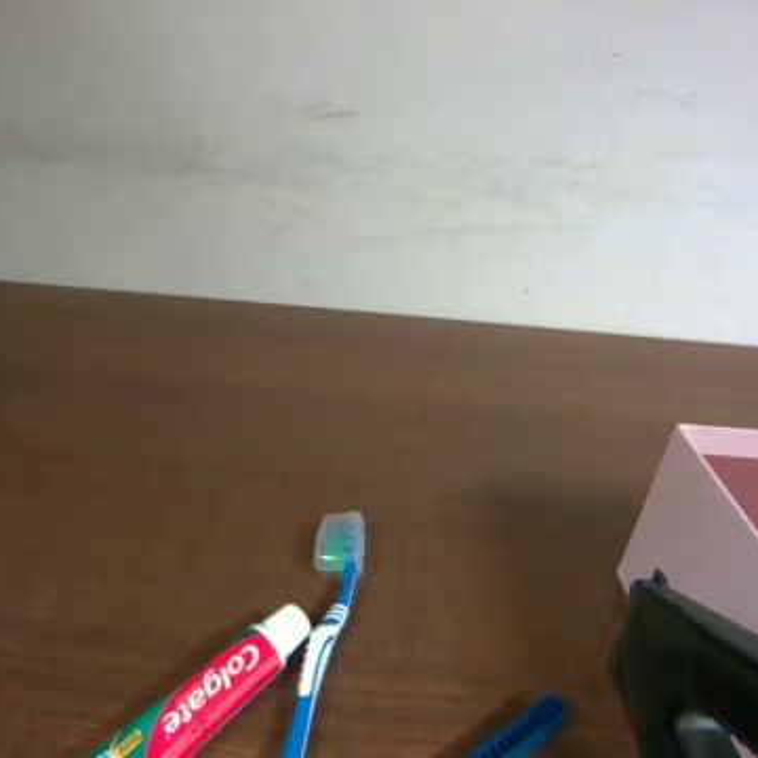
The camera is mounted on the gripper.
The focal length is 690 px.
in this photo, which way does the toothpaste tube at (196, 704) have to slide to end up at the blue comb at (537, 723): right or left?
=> right
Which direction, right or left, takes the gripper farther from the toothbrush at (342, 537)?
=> left
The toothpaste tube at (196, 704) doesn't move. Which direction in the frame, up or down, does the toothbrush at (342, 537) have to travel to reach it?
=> down
